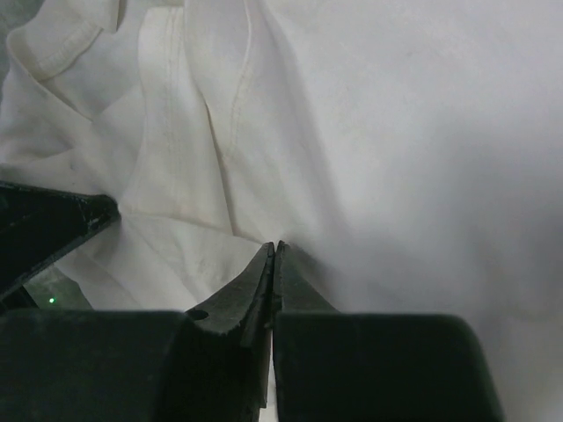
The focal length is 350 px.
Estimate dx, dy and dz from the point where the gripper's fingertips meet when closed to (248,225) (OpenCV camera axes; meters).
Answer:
(-0.013, -0.011, 0.010)

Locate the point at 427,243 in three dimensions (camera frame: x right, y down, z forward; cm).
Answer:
(5.1, 1.2, 12.6)

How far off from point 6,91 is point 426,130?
257 mm

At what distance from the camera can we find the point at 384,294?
0.450ft

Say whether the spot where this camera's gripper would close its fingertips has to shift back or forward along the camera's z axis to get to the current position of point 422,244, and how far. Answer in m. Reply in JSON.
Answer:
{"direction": "back", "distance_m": 0.022}

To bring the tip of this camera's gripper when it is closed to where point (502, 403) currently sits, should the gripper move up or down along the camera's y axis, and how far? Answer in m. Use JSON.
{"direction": "down", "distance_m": 0.053}

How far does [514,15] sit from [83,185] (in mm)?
220

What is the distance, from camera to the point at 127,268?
0.207 meters

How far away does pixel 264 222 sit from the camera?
15.4 centimetres

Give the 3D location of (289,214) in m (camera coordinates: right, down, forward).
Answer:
(0.000, 0.002, 0.145)

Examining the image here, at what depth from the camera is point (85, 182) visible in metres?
0.203

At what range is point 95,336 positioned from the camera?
3.2 centimetres

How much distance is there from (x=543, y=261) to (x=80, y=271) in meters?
0.246

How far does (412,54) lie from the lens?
114 mm

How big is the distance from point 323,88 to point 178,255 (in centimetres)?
10.3

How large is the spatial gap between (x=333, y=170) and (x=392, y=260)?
4.2cm

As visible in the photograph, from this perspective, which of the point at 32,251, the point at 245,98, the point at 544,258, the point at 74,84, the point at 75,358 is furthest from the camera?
the point at 74,84

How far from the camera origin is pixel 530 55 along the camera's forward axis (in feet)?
0.330

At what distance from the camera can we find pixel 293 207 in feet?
0.469

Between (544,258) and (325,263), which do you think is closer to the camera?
(544,258)

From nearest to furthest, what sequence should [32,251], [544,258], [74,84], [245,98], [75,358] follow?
[75,358] < [544,258] < [245,98] < [32,251] < [74,84]

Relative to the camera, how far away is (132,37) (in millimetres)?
166

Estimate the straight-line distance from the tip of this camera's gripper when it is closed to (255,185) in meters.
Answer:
0.030

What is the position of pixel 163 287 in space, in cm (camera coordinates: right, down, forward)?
(-7.1, 4.5, 19.6)

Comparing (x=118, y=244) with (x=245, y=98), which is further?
(x=118, y=244)
